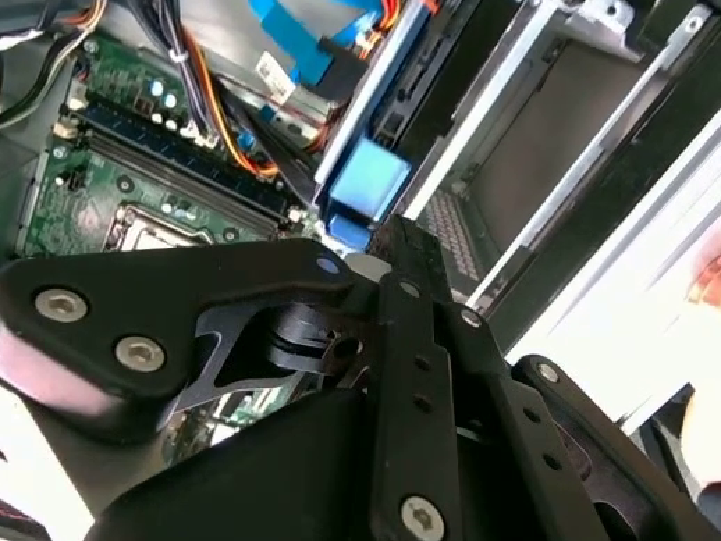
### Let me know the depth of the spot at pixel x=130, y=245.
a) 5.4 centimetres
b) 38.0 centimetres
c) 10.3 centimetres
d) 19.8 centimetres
b

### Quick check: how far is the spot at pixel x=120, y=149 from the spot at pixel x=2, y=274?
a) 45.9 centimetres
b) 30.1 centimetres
b

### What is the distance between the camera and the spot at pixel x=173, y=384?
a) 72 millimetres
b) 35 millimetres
a

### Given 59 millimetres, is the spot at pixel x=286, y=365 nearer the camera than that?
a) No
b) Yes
a

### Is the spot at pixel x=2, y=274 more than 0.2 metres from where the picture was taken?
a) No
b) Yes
a

